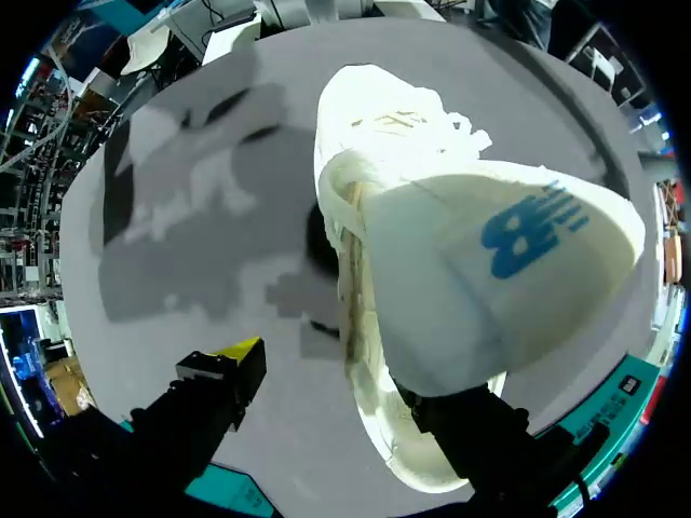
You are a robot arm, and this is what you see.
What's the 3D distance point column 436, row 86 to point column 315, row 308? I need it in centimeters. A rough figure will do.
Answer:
25 centimeters
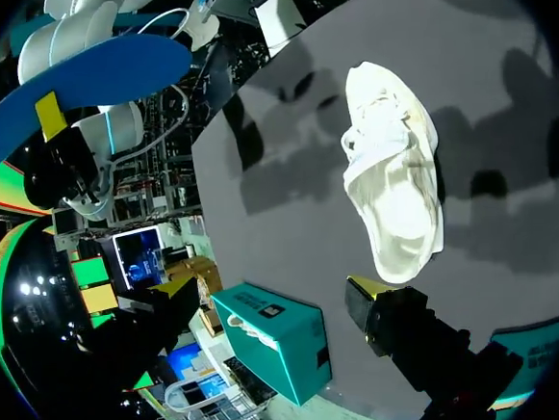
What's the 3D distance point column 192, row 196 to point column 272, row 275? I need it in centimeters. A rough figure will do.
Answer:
229 centimeters
